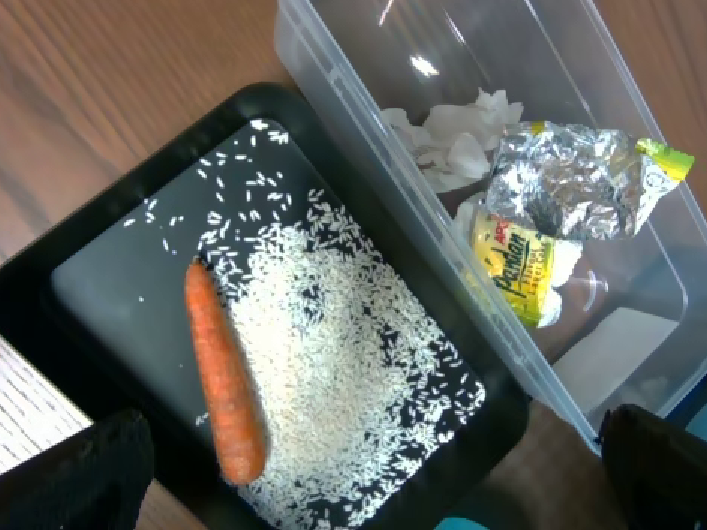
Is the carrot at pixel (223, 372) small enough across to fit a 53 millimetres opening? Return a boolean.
True
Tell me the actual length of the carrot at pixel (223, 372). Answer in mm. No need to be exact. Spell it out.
One hundred thirty millimetres
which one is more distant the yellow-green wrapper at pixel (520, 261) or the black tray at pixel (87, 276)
The yellow-green wrapper
